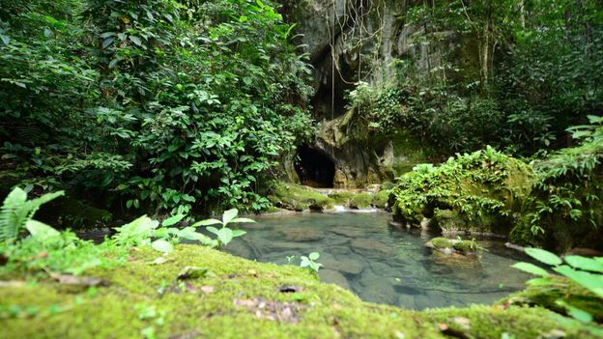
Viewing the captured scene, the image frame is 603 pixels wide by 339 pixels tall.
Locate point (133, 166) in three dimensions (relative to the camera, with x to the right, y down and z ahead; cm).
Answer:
(-377, -7, 573)

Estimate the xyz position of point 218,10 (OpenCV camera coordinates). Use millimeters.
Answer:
(-2456, -4740, 7566)

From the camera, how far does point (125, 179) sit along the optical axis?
547 centimetres

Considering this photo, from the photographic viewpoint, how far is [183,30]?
7.09m

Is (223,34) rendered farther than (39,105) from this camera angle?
Yes

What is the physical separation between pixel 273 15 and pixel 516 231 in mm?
7501

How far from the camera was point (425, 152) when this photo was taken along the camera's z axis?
36.6ft

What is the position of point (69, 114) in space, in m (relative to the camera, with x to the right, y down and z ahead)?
(-4.32, -1.02, 4.73)

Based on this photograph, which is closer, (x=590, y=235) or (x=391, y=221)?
(x=590, y=235)

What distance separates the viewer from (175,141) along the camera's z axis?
5711 millimetres

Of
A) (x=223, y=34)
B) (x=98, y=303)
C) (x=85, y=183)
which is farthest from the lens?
(x=223, y=34)

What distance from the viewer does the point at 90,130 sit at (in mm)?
4801

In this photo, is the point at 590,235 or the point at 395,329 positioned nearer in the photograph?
the point at 395,329

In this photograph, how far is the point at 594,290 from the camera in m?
0.99

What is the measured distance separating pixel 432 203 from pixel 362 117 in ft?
24.7

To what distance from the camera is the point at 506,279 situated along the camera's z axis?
3.43 metres

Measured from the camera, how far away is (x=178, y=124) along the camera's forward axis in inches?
223

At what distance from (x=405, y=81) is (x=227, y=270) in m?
12.0

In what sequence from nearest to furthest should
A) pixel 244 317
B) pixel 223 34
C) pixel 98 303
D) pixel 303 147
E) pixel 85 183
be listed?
pixel 98 303 < pixel 244 317 < pixel 85 183 < pixel 223 34 < pixel 303 147

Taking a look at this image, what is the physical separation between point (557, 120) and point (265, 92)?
9.22 metres

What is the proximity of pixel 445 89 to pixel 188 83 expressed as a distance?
30.3 ft

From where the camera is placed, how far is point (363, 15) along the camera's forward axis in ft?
43.8

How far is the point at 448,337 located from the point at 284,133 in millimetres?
7279
